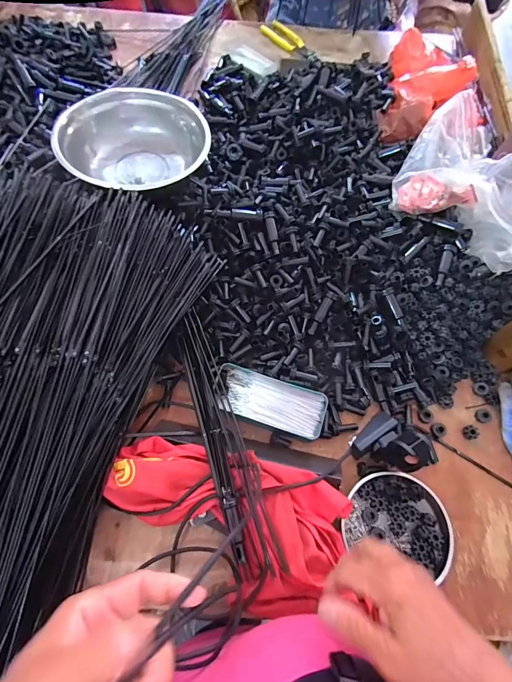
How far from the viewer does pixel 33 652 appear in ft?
0.618

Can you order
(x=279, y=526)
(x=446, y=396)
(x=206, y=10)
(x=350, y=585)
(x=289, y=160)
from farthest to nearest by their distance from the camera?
(x=206, y=10) → (x=289, y=160) → (x=446, y=396) → (x=279, y=526) → (x=350, y=585)

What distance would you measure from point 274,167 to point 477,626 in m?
0.693

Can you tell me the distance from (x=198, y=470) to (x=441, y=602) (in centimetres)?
27.3

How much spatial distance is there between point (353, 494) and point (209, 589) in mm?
209

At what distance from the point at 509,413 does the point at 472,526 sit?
0.528 feet

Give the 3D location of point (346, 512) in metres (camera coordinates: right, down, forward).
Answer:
(0.109, 0.208, 0.421)

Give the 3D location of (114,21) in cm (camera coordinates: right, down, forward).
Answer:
(-34.6, -78.0, 85.2)

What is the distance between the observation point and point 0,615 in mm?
321

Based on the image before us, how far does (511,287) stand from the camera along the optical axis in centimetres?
53.8

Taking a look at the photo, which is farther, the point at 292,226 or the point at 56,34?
the point at 56,34

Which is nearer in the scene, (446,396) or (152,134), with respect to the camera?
(446,396)

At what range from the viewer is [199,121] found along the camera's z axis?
0.544m

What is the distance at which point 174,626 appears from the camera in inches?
8.84

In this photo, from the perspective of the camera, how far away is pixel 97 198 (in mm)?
453

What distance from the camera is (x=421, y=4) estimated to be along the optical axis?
5.371ft

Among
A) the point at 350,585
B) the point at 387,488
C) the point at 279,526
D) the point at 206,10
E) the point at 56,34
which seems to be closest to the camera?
the point at 350,585

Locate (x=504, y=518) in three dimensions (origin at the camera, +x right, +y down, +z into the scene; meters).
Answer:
(0.326, 0.232, 0.456)

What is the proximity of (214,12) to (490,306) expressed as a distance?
950 millimetres

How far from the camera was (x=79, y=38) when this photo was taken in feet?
2.550

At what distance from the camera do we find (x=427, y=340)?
50.0 centimetres

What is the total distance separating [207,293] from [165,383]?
0.148m

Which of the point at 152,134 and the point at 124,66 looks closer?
the point at 152,134
